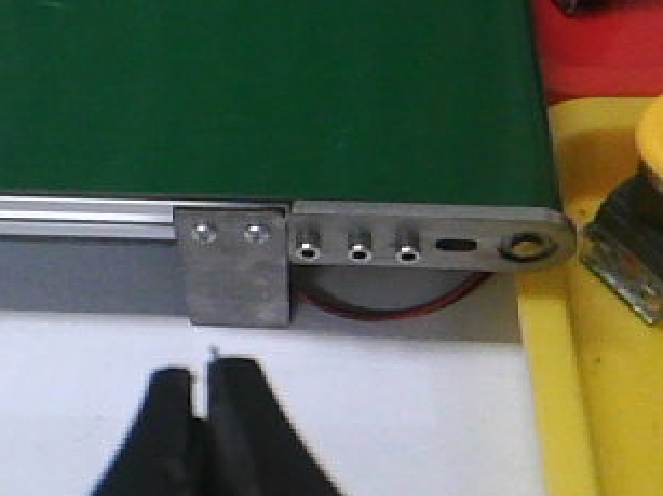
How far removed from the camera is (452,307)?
0.370 meters

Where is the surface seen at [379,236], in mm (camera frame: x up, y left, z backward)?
(4, -13, -310)

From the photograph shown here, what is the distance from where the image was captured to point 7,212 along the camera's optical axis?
1.002 feet

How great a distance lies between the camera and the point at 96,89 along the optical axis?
32.5 cm

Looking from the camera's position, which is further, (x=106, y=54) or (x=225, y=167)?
(x=106, y=54)

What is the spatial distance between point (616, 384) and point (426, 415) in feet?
0.197

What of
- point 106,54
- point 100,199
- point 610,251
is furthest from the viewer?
point 610,251

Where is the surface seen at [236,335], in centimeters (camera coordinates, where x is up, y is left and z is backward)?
(-3.0, 3.2, -36.2)

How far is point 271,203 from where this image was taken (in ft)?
1.001

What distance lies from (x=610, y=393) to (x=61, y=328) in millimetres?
179

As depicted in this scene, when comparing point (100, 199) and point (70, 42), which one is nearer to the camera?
point (100, 199)

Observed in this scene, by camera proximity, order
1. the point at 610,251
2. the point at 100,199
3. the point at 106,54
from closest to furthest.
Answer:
1. the point at 100,199
2. the point at 106,54
3. the point at 610,251

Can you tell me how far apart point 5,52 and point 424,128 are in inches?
5.35

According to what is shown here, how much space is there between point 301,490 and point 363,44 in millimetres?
265

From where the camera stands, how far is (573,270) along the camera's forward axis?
14.80 inches

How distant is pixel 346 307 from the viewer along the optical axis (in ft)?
1.200

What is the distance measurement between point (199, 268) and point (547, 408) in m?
0.109

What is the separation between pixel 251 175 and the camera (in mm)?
310

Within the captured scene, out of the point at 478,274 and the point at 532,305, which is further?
the point at 478,274

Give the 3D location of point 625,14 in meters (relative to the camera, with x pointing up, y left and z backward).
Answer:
(0.095, -0.117, -0.442)

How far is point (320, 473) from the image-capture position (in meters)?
0.091

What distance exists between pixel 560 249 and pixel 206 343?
0.120 m

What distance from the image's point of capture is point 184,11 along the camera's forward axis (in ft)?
1.126
